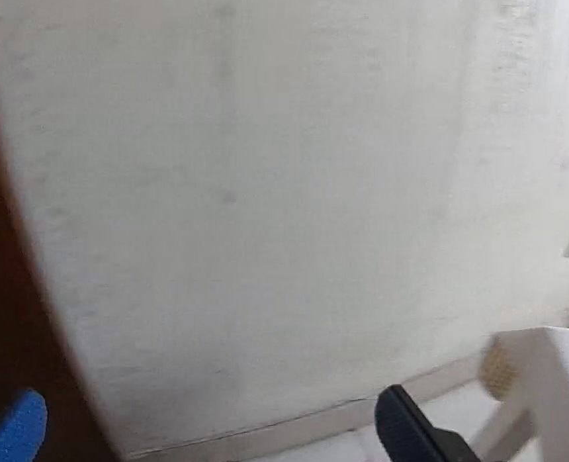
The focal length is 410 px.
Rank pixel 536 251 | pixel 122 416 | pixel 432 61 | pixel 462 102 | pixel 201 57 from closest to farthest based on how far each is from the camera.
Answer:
pixel 201 57 → pixel 432 61 → pixel 462 102 → pixel 122 416 → pixel 536 251

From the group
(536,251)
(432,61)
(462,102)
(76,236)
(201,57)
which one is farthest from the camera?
(536,251)

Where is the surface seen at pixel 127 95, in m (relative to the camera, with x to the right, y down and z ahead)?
(-0.123, -0.113, 0.302)

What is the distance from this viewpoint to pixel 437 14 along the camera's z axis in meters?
0.365

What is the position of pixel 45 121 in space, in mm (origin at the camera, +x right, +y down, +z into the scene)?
(-189, -95, 283)

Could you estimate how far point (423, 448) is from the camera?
0.082m

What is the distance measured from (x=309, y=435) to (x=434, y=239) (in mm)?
422

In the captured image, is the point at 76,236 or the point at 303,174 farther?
the point at 303,174

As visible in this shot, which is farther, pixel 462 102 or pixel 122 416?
pixel 122 416

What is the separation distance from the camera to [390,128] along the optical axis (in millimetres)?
415

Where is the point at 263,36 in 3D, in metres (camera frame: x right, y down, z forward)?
(-0.012, -0.166, 0.320)

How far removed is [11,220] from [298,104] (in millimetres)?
261

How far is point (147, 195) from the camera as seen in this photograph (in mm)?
354

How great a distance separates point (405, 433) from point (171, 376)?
0.454m

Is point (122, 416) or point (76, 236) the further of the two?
point (122, 416)

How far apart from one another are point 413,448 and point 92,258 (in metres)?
0.353

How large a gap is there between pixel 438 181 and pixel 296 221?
0.641 ft

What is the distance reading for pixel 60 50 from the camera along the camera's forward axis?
0.261 meters

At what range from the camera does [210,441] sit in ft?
1.939

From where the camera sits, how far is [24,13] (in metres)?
0.232

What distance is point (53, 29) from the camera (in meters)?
0.250

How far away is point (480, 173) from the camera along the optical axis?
50.6 centimetres

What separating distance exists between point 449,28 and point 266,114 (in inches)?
9.14
